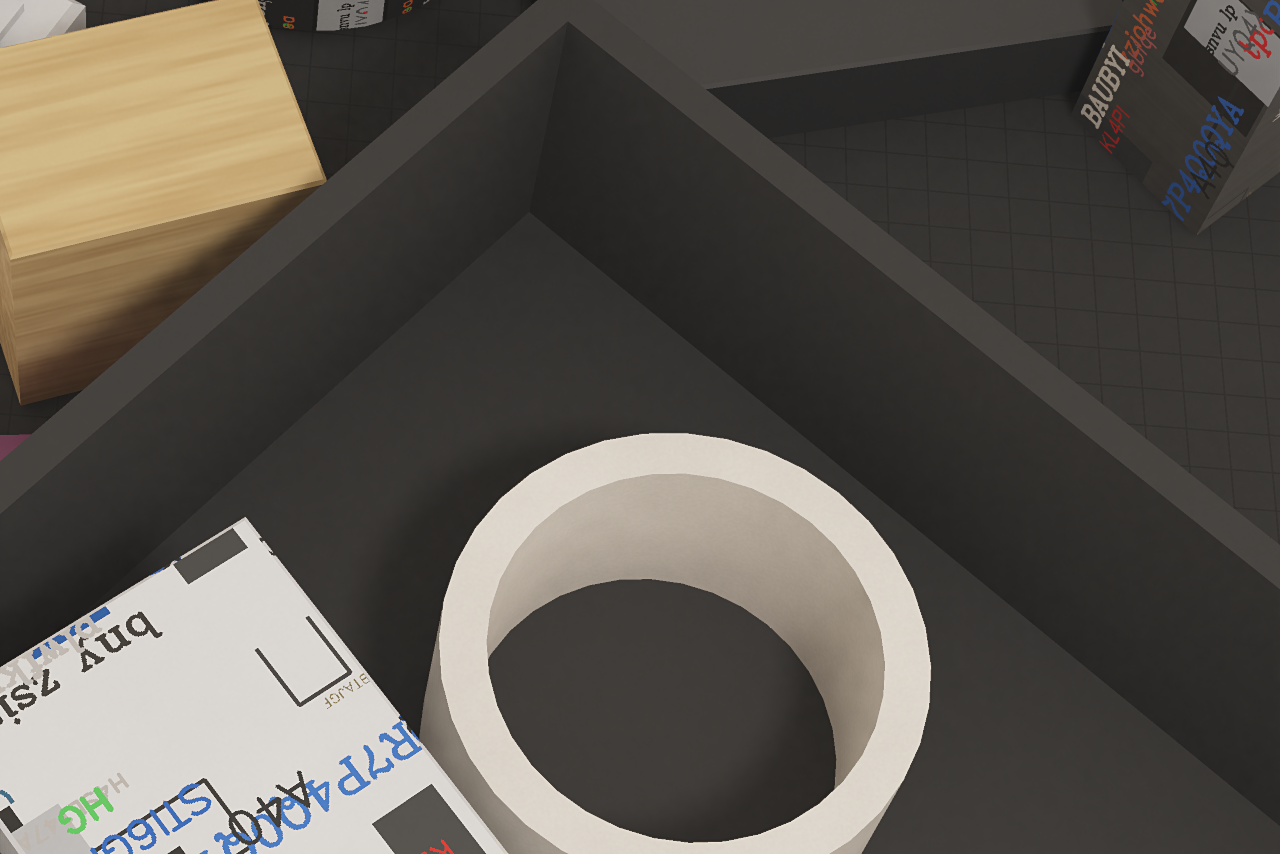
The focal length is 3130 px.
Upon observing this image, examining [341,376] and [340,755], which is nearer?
[340,755]

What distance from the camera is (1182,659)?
0.63m

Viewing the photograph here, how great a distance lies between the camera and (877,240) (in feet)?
2.01

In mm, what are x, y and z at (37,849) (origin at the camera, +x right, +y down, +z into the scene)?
(-101, 71, 524)

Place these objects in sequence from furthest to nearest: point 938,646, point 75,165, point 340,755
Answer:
point 938,646 → point 75,165 → point 340,755

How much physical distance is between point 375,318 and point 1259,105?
19.4cm

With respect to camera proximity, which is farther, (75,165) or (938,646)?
(938,646)

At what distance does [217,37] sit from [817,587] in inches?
6.43

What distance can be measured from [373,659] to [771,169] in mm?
127

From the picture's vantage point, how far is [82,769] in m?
0.53

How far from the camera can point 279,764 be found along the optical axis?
1.762ft

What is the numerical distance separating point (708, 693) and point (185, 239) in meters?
0.14

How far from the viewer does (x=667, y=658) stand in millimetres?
642

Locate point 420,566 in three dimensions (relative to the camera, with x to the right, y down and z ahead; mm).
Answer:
(-45, 29, 644)

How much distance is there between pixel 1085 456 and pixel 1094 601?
4.5cm

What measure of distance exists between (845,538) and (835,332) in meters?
0.05

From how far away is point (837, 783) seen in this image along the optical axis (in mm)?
631

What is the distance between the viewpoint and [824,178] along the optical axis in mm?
708

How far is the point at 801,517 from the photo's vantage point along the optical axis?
1.995 feet

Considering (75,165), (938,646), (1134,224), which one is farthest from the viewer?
(1134,224)

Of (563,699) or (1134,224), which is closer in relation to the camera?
(563,699)

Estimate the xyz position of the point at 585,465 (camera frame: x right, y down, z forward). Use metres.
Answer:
(-0.011, 0.007, 0.606)

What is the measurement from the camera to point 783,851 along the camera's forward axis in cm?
57.4
